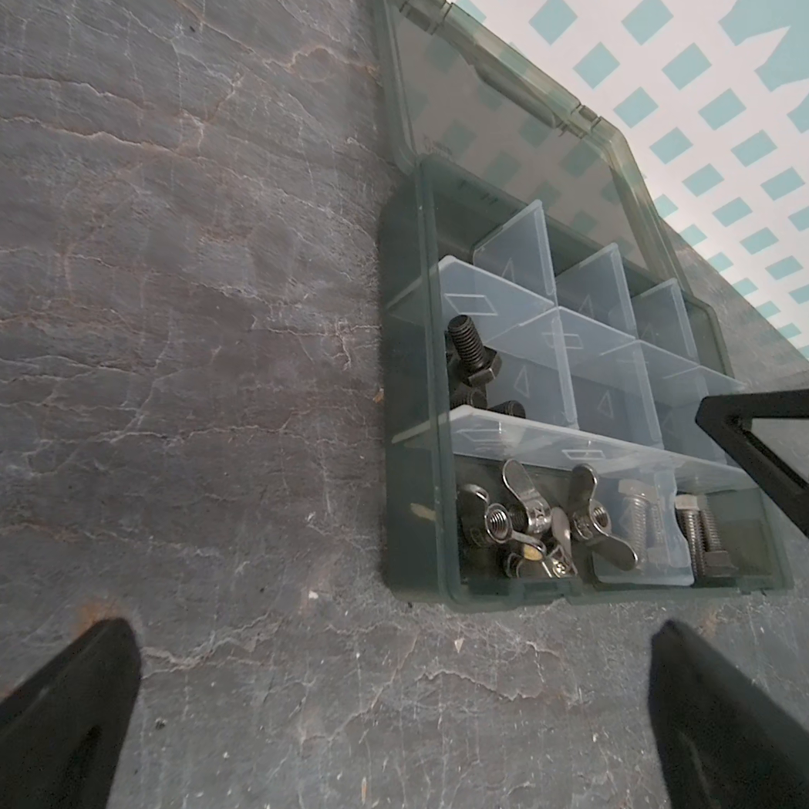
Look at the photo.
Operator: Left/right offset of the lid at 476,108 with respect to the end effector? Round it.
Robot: 7 centimeters to the right
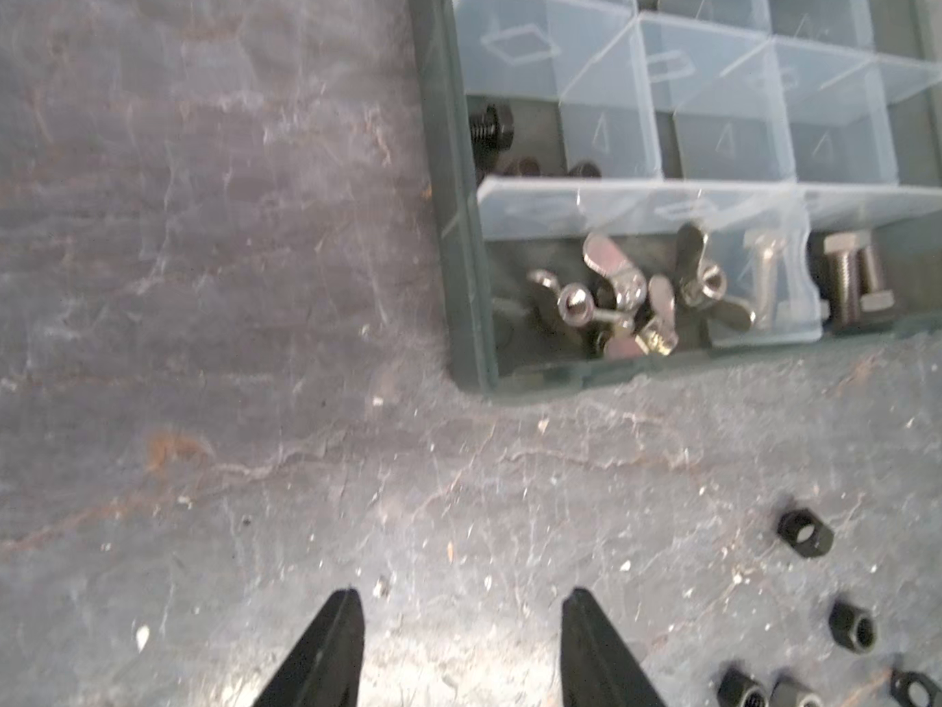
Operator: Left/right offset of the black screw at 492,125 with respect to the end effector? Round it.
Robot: 2 centimeters to the right
